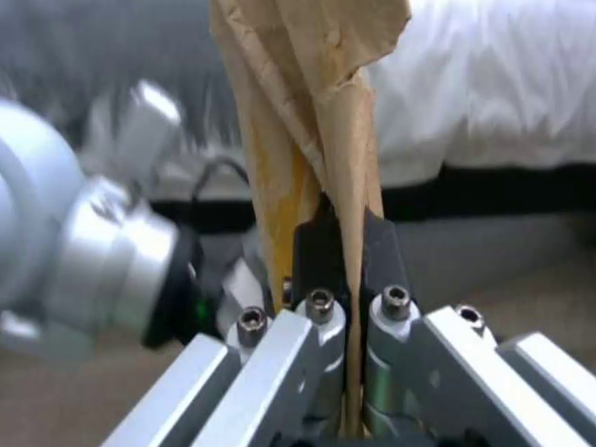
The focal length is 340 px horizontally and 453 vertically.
From the camera, how far is pixel (557, 218) (millimeters)? No need to be exact.
864
For pixel (473, 27) and pixel (499, 272), whose distance to the camera is larger?
pixel (499, 272)
Which is closer to the camera if you compare pixel (156, 136) and pixel (54, 62)?
pixel (156, 136)
I want to know how far pixel (117, 101) is from the camera. Answer in millimeters. No need to be exact.
508
Camera-to-pixel (466, 74) range (millimeters)? No need to be exact.
569
In three-dimensional space, how far apart are pixel (557, 218) and pixel (117, 101) (millimeters)? No need to be exact.
1019
